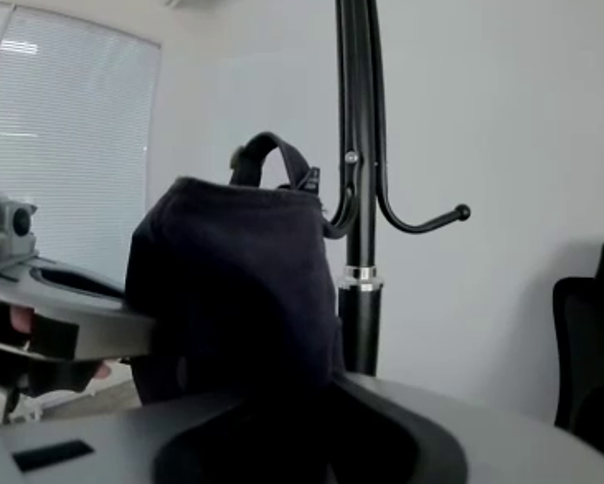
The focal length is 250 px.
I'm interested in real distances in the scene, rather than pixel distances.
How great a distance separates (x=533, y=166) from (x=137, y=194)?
6.588 feet

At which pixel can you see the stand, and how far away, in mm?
(353, 76), 232 mm

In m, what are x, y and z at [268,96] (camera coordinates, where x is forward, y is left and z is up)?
(1.168, 0.176, 0.741)

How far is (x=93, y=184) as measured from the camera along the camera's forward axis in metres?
1.287

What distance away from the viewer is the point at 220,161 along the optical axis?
1.403 meters

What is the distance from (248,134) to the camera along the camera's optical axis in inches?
49.50

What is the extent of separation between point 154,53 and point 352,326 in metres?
2.199

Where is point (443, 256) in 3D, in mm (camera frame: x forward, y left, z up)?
(745, -461, -47)

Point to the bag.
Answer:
[233, 279]

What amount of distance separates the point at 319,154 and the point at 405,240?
49.6cm

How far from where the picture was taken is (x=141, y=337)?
0.363ft

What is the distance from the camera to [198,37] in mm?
1615

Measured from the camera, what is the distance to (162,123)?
60.99 inches

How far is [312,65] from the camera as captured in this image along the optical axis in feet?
3.279

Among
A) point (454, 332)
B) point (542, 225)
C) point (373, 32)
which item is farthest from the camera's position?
point (454, 332)

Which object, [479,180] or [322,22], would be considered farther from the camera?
[322,22]

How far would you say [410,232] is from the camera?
266 mm

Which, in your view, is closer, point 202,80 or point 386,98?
point 386,98

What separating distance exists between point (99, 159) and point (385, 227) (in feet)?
5.592
